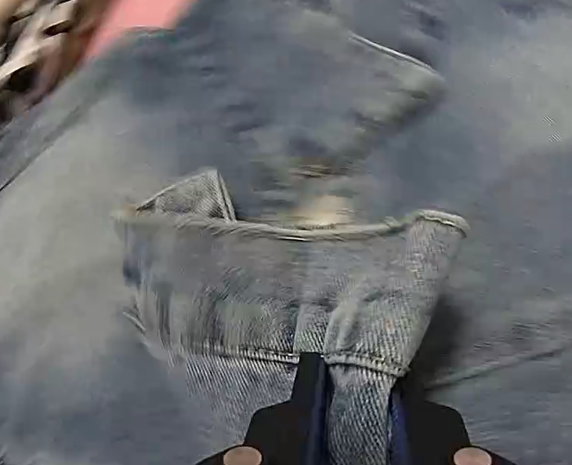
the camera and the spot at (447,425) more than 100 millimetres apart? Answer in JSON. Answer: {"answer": false}
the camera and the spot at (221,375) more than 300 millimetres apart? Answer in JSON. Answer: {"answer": false}
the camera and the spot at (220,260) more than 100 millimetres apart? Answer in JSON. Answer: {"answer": true}
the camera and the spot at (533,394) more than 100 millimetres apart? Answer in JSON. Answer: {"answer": true}
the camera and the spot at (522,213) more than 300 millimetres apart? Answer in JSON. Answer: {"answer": false}
